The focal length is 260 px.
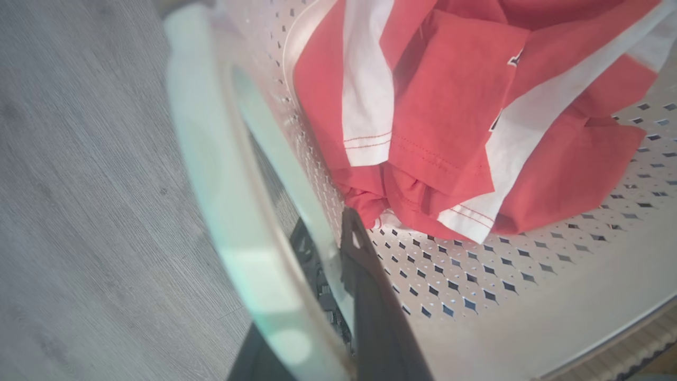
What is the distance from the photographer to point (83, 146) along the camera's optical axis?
362 mm

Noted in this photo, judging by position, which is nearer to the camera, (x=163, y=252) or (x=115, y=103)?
(x=115, y=103)

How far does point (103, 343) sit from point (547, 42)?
2.251ft

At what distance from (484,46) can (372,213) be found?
116 mm

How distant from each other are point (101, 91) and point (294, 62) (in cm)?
36.1

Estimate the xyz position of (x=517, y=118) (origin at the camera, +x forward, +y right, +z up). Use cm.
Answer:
(14.2, 10.0, 3.6)

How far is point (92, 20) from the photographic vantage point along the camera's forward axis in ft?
1.09

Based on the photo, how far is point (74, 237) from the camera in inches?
15.17

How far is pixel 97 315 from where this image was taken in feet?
1.36

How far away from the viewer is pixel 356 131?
15.4 cm

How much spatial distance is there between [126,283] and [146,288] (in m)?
0.03

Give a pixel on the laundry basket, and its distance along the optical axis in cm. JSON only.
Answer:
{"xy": [476, 275], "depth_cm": 16.8}

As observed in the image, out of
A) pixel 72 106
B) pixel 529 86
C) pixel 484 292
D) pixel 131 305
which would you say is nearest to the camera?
pixel 529 86

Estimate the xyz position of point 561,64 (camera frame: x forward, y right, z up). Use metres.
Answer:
(0.123, 0.111, 0.058)

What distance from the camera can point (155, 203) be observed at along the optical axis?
0.39 m

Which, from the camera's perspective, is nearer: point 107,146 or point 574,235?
point 574,235

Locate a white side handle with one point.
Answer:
[238, 211]

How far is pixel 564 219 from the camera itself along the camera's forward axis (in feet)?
0.58

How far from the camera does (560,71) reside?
12.5 centimetres
